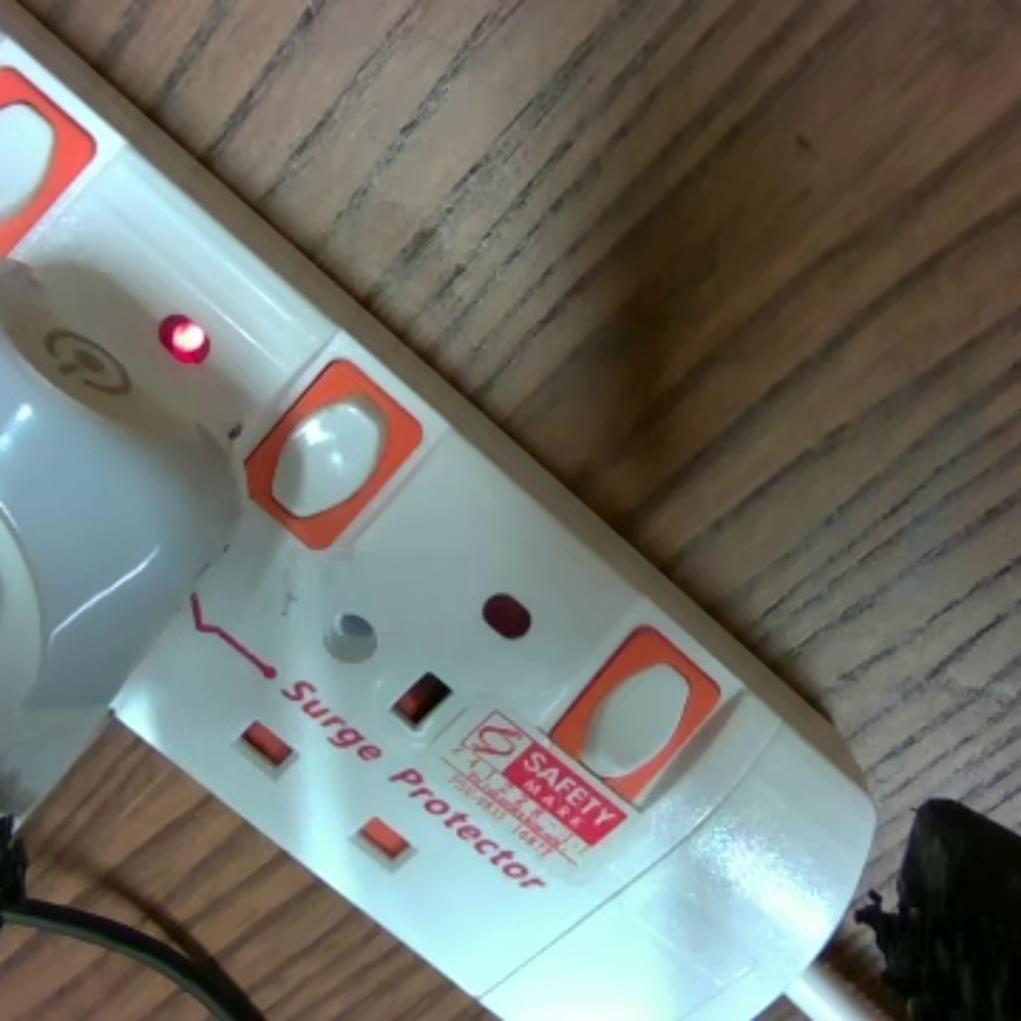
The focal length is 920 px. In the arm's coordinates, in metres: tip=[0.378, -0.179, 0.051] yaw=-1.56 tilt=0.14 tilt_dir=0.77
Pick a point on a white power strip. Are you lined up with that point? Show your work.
White power strip: at (441, 684)
Spot straight below the gripper: (482, 694)
Error right in the image ≈ -0.006 m
Error up in the image ≈ 0.001 m
Image right, in the arm's axes = (cos(yaw), sin(yaw)) = (cos(-1.56), sin(-1.56)) = (0.011, -1.000)
Image up, in the arm's axes = (-sin(yaw), cos(yaw)) = (1.000, 0.011)
Move = error right × image right + error up × image up = -0.006 × (0.011, -1.000) + 0.001 × (1.000, 0.011) = (0.001, 0.006) m
New position = tip + move = (0.378, -0.179) + (0.001, 0.006) = (0.379, -0.173) m
Length of the move = √(0.001² + 0.006²) = 0.006 m
Lined up (within 0.02 m)? 0.006 < 0.02, so yes
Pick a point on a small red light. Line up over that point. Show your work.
Small red light: at (180, 336)
Spot straight below the gripper: (482, 694)
Error right in the image ≈ -0.038 m
Error up in the image ≈ 0.047 m
Image right, in the arm's axes = (cos(yaw), sin(yaw)) = (cos(-1.56), sin(-1.56)) = (0.011, -1.000)
Image up, in the arm's axes = (-sin(yaw), cos(yaw)) = (1.000, 0.011)
Move = error right × image right + error up × image up = -0.038 × (0.011, -1.000) + 0.047 × (1.000, 0.011) = (0.047, 0.039) m
New position = tip + move = (0.378, -0.179) + (0.047, 0.039) = (0.425, -0.140) m
Length of the move = √(0.047² + 0.039²) = 0.061 m
Lined up before the move (within 0.02 m)? 0.061 ≥ 0.02, so no
